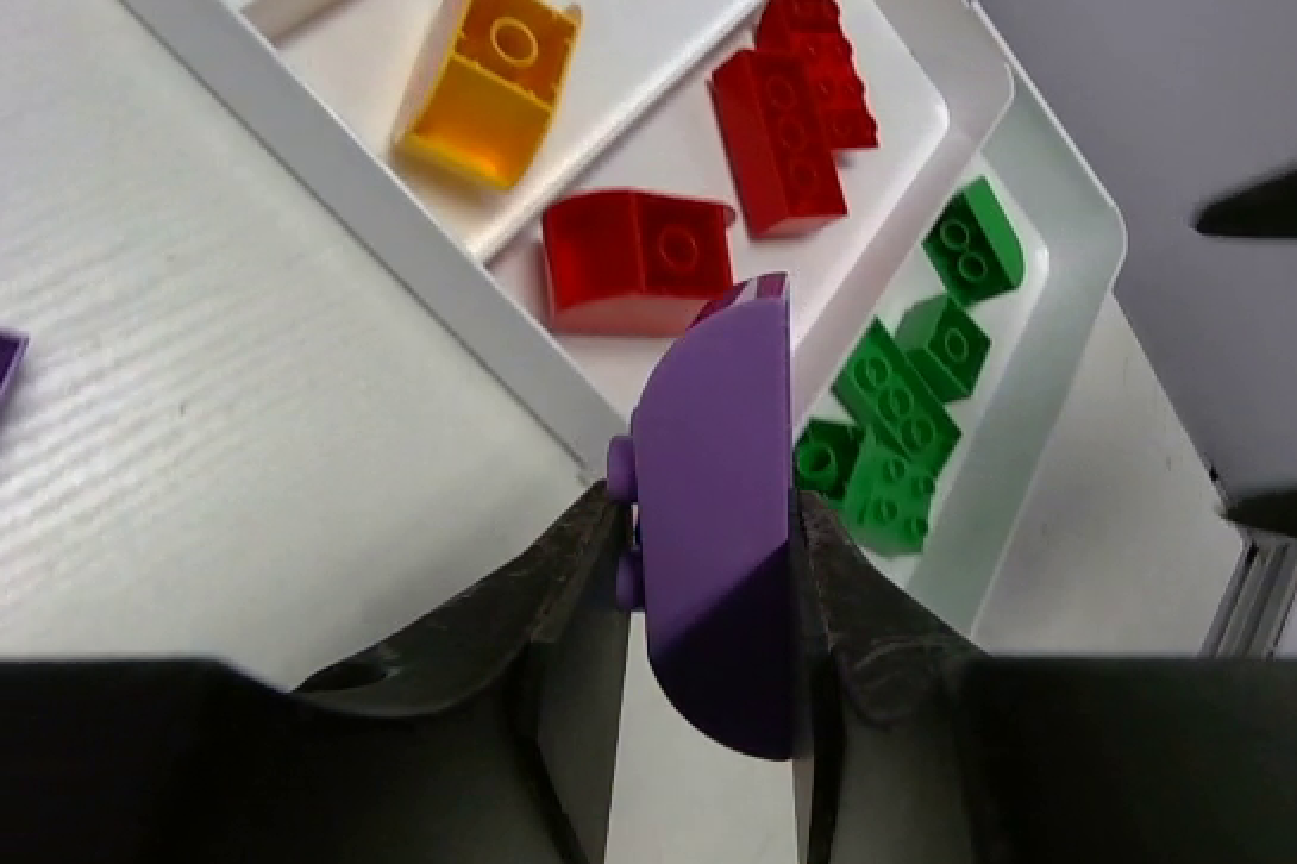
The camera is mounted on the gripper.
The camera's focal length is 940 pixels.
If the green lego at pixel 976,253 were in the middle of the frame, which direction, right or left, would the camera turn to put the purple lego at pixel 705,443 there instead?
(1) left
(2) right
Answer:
(1)
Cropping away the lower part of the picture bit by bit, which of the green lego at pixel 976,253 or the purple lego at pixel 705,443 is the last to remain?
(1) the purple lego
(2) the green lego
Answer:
(2)
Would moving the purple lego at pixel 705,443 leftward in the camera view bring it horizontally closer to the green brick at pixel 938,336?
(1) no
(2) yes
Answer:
(1)
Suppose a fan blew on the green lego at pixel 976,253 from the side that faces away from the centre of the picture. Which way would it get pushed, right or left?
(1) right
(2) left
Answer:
(2)
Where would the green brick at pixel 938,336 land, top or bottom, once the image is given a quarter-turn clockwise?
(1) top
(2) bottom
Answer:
(2)
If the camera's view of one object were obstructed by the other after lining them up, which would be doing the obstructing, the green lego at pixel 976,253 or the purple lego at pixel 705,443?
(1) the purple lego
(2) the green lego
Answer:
(1)
